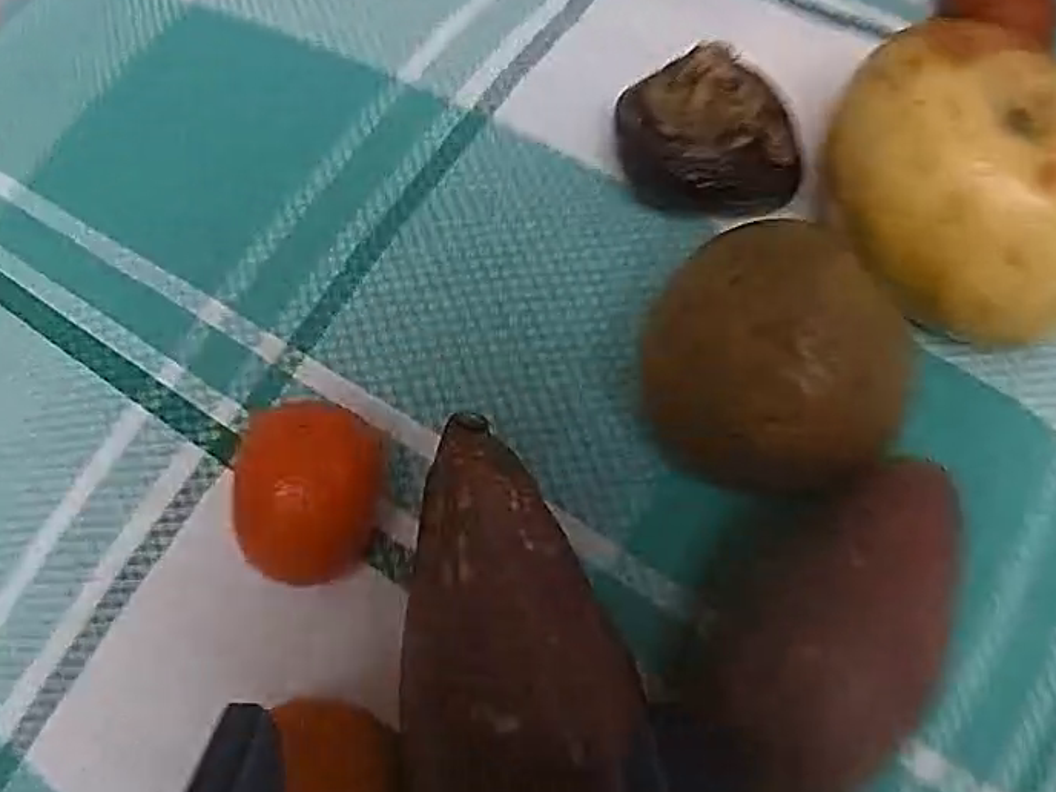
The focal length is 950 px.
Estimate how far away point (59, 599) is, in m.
0.190
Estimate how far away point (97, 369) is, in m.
0.206
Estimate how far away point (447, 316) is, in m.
0.197
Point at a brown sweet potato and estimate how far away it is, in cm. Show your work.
Location: (524, 702)
Edges: (399, 697), (640, 691)
Apparent span = sqrt((640 - 399)**2 + (697 - 691)**2) = 241 px
Actual span ~ 3.7 cm
Depth = focal length * actual span / apparent span = 950 * 3.7 / 241 = 14.6 cm
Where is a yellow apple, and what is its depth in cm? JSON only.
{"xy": [984, 175], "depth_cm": 14.1}
